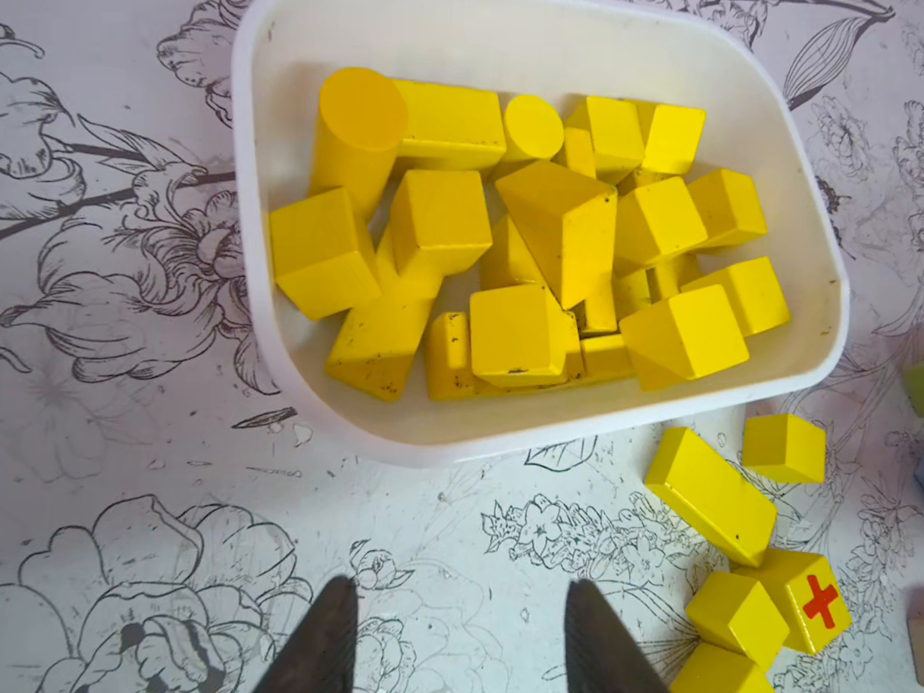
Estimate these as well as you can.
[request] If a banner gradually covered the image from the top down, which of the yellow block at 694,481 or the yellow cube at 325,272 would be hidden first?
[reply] the yellow cube
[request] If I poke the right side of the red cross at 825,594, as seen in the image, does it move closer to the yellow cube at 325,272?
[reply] yes
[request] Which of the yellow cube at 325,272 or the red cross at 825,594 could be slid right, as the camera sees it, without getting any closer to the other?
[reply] the red cross
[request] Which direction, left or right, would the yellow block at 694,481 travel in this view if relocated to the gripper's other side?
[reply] left
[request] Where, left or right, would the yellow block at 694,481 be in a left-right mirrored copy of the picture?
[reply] left
